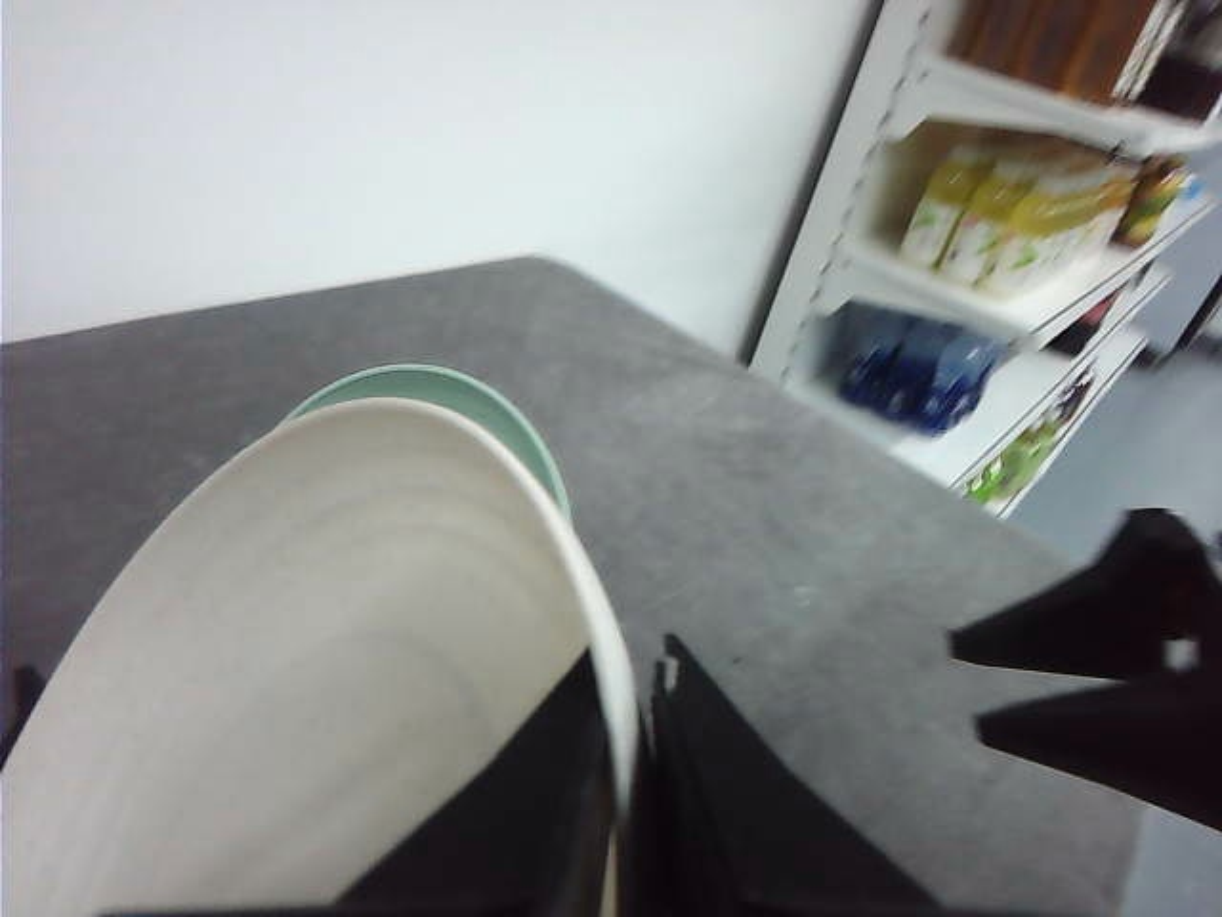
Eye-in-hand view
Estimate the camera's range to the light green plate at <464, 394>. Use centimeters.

about 43.0 cm

